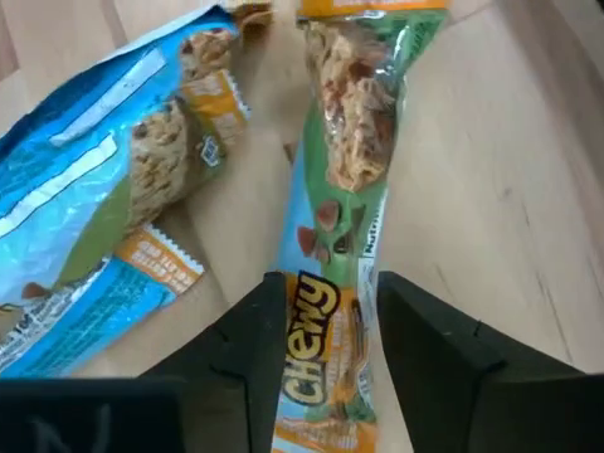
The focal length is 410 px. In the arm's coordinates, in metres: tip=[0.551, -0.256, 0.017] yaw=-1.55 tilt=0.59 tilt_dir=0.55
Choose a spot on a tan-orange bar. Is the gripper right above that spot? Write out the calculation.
Tan-orange bar: pixel (340, 227)
Spot straight below the gripper: (340, 293)
Error right in the image ~ 0.002 m
Error up in the image ~ 0.016 m
Image right, in the arm's axes = (cos(yaw), sin(yaw)) = (cos(-1.55), sin(-1.55)) = (0.021, -1.000)
Image up, in the arm's axes = (-sin(yaw), cos(yaw)) = (1.000, 0.021)
Move = error right * image right + error up * image up = 0.002 * (0.021, -1.000) + 0.016 * (1.000, 0.021) = (0.016, -0.002) m
New position = tip + move = (0.551, -0.256) + (0.016, -0.002) = (0.567, -0.258) m
Length of the move = sqrt(0.016**2 + (-0.002)**2) = 0.016 m
Lined up (within 0.02 m)? 0.016 < 0.02, so yes
